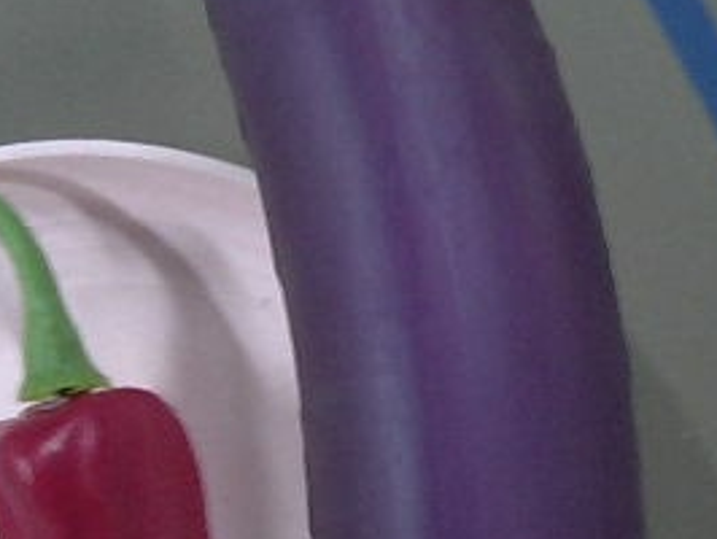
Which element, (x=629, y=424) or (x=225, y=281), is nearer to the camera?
(x=629, y=424)

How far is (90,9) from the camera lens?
10.88 inches

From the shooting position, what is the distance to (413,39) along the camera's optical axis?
97 millimetres

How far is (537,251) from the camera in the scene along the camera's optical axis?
0.09 meters

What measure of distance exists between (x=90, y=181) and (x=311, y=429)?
0.541ft

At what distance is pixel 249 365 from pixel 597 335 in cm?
17.6

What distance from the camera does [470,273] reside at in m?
0.09

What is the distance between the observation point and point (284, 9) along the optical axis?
0.332 feet

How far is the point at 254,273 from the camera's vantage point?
26.1 centimetres

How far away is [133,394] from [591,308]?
0.545 ft

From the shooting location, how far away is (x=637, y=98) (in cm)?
25.9

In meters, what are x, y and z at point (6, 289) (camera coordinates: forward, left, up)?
(0.271, 0.075, -0.004)

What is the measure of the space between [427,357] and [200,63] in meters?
0.19

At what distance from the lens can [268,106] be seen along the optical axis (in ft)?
0.34

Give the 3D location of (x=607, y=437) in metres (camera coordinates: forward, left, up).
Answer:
(0.094, -0.019, -0.013)

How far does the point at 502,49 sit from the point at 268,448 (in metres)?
0.18

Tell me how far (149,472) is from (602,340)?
166 mm

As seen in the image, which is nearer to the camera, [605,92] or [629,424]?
[629,424]

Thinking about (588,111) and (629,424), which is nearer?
(629,424)

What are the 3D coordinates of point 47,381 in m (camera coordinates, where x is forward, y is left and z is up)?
(0.247, 0.061, -0.022)

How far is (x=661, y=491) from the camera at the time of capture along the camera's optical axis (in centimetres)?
25.8
